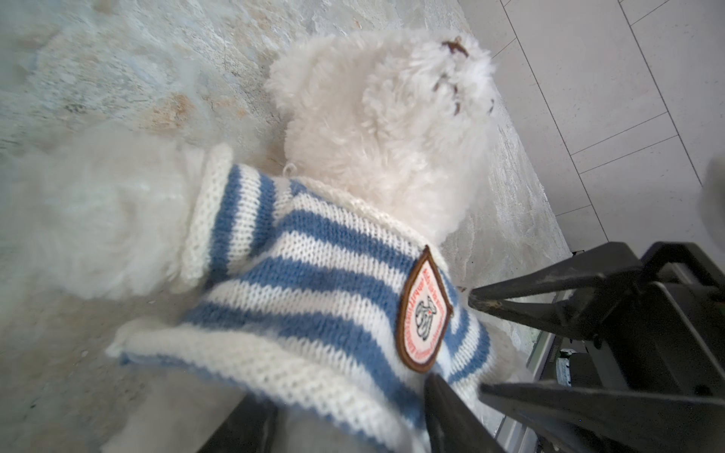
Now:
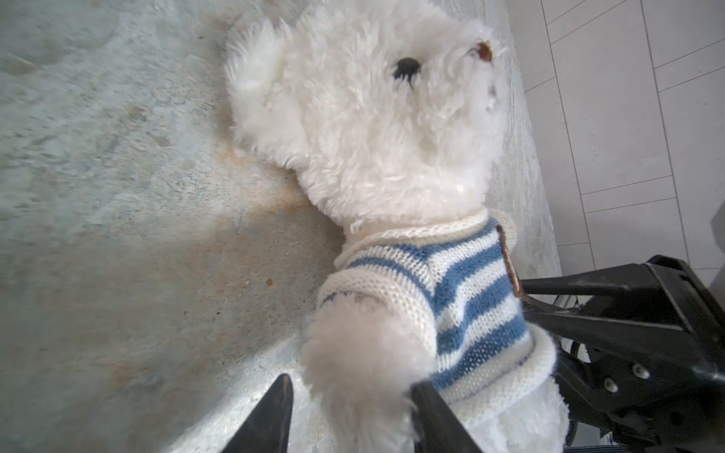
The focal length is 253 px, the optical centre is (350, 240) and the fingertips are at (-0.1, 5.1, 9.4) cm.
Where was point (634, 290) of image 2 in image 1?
[610, 276]
